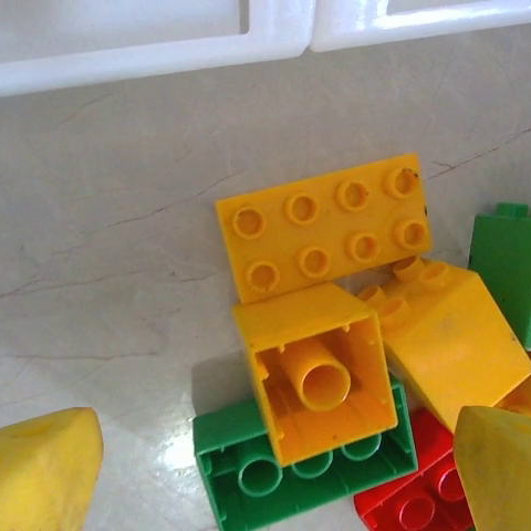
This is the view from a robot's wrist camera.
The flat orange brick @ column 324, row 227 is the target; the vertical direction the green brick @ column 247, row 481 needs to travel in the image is up.
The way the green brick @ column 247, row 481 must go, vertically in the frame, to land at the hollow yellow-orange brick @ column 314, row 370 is up.
